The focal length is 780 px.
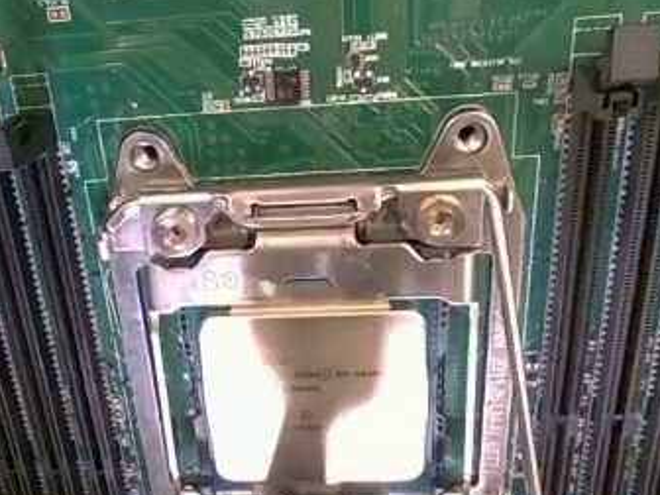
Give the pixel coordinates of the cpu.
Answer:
(315, 399)

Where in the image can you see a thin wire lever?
(511,374)

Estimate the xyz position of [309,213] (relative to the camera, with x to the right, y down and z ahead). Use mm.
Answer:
(-4, -6, 137)

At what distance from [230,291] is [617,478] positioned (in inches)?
3.40

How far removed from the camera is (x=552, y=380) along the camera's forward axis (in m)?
0.150

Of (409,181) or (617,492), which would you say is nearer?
(409,181)

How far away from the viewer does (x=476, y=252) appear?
140mm

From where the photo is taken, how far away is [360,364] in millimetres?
145

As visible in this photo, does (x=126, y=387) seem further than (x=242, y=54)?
Yes

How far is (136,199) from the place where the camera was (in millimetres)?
138

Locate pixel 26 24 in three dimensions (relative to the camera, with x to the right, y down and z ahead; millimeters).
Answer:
(-52, -38, 131)

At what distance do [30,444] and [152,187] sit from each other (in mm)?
68

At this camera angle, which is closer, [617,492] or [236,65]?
[236,65]

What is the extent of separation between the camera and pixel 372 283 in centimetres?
13.9

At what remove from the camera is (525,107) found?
13.5cm

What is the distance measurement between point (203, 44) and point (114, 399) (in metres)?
0.074

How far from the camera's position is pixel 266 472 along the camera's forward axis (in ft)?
0.508

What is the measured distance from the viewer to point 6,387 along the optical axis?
155 millimetres

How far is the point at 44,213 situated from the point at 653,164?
0.105 metres
